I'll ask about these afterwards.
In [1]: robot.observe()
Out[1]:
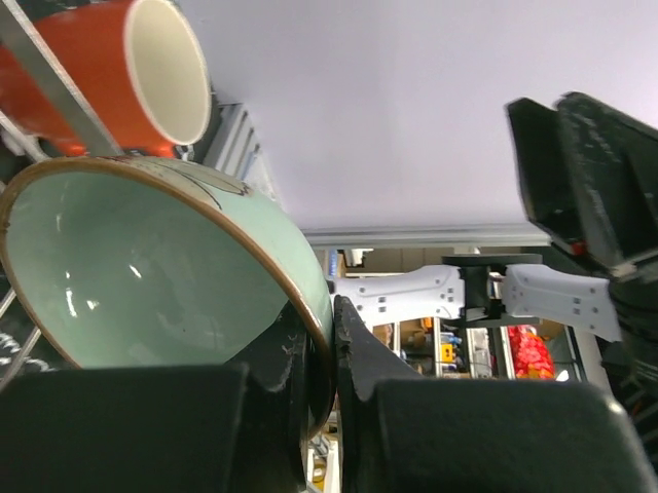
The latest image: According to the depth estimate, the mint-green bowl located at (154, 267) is 141 mm from the camera.
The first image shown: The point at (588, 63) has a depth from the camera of 485 mm.
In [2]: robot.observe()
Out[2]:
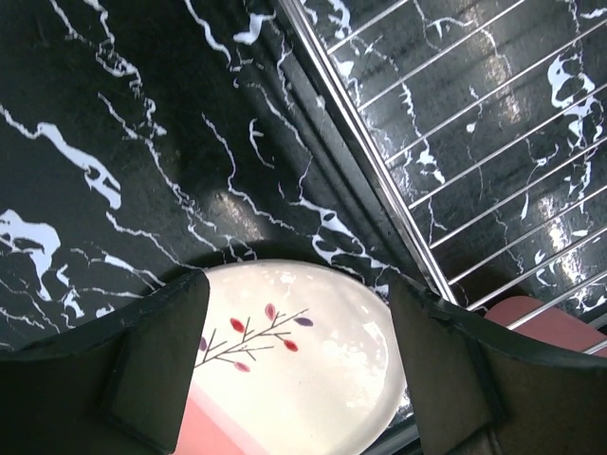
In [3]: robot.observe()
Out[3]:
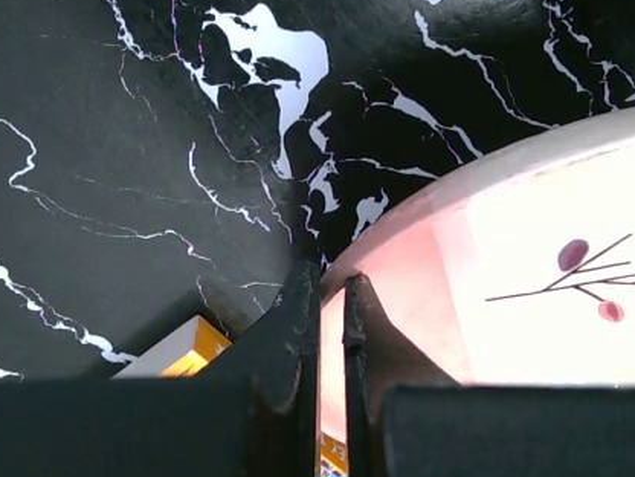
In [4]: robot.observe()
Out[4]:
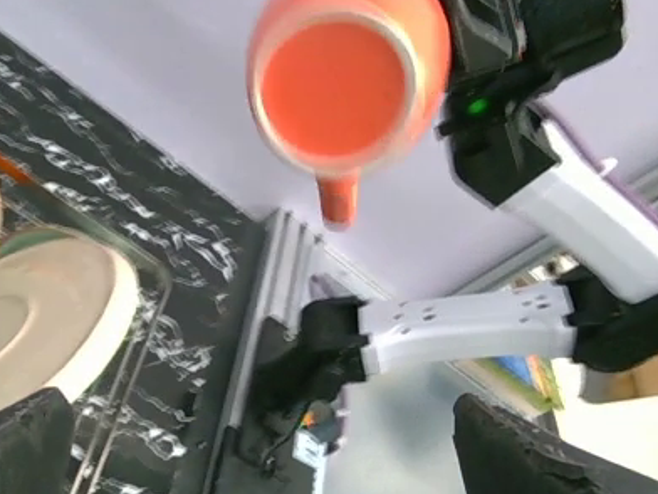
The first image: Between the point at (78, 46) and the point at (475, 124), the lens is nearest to the point at (78, 46).
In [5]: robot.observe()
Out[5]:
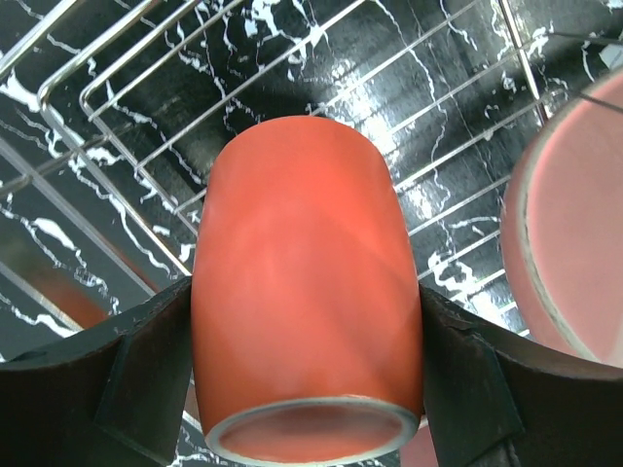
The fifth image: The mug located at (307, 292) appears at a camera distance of 94 mm.
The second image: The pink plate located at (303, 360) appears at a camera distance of 256 mm.
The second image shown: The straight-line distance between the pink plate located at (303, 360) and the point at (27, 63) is 227 mm.
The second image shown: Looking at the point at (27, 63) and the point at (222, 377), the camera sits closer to the point at (27, 63).
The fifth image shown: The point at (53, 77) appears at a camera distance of 196 mm.
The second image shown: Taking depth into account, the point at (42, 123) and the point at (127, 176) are 44 mm apart.
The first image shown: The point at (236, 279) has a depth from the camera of 144 mm.
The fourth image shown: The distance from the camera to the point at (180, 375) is 652 mm.
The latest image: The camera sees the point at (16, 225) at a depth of 229 mm.
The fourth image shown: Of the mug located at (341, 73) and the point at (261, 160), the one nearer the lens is the mug located at (341, 73).
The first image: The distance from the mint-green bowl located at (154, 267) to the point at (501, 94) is 528 mm.
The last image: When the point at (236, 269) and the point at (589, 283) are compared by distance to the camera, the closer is the point at (236, 269).
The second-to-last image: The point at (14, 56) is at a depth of 740 mm.
